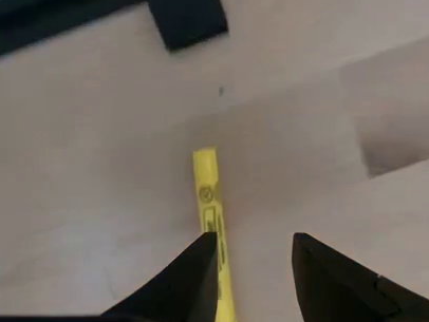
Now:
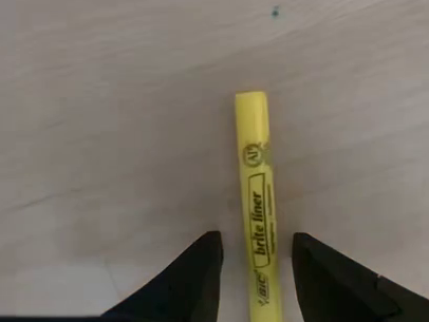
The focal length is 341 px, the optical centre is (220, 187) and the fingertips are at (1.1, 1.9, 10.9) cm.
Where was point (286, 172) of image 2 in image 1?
[232, 205]
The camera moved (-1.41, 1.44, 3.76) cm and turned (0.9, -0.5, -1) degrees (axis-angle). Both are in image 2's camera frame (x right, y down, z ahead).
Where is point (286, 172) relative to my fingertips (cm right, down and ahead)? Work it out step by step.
Same point in image 1: (232, 205)
Lens distortion: small
Without the rotation = (232, 205) rotated by (-0.9, 0.5, 1) degrees = (235, 211)
Shift in x = 235 - 286 = -51 px
Pixels from centre = 235 - 220 = 15 px
Depth = (focal length * move right - pixels from centre * move ahead) / shift = (341 * (-1.41) - 15 * 3.76) / (-51) = (-480.81 - 56.4) / (-51) = -537.21 / (-51) = 10.5 cm
Right of the camera = (x - centre x) * depth / focal length = (286 - 220) * 10.5 / 341 = 2.0 cm
Down from the camera = (y - centre y) * depth / focal length = (172 - 187) * 10.5 / 341 = -0.5 cm
From the fingertips = (right, down, depth) - fingertips = (2.0, -0.5, 10.5) - (1.1, 1.9, 10.9) = (0.9, -2.4, -0.4) cm
Is that point where the fingertips would close? no
